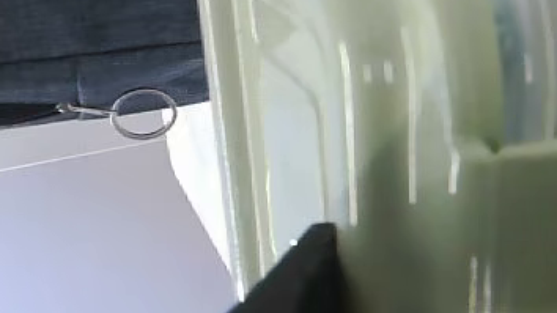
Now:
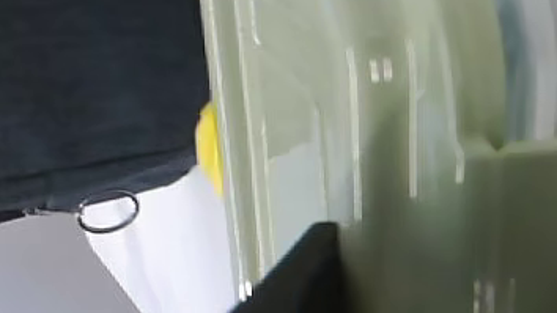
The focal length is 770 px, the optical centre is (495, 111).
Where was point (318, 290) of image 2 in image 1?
on the gripper
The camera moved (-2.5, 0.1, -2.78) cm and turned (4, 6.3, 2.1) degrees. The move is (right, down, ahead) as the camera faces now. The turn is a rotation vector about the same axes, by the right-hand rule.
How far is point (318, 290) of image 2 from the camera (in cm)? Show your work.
Same point in image 1: it moves with the camera, so can't triangulate
Depth by eye ≈ 9.6 cm
